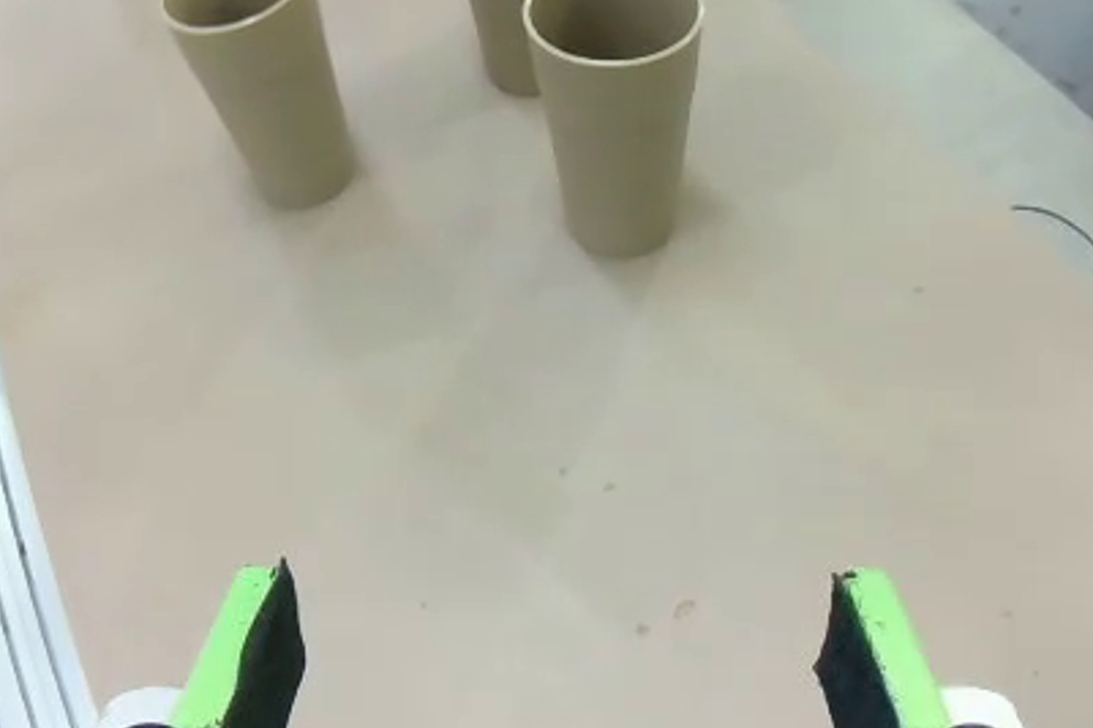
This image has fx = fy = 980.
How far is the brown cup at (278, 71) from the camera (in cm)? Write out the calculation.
True size ≈ 7.1 cm
Edge pixels: (206, 90), (328, 59)
Apparent size = √((328 − 206)² + (90 − 59)²) = 126 px
Depth = focal length × true size / apparent size = 980 × 7.1 / 126 = 55.2 cm
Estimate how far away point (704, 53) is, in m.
0.65
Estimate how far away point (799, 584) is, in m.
0.44
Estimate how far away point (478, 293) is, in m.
0.56
